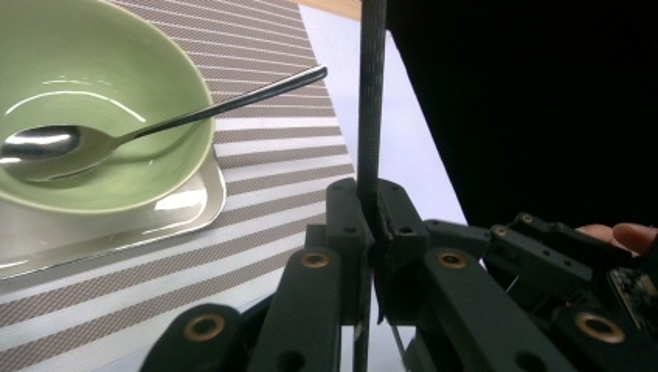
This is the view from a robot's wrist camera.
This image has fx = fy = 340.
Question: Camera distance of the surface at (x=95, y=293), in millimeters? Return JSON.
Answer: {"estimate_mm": 194}

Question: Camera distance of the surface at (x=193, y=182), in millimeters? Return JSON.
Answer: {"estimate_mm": 250}

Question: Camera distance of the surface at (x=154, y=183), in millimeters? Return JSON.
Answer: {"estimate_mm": 203}

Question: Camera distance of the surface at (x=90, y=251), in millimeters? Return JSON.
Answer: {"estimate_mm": 194}

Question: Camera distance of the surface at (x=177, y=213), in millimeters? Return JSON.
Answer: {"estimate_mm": 237}

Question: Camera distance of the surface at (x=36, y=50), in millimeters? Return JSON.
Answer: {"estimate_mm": 184}

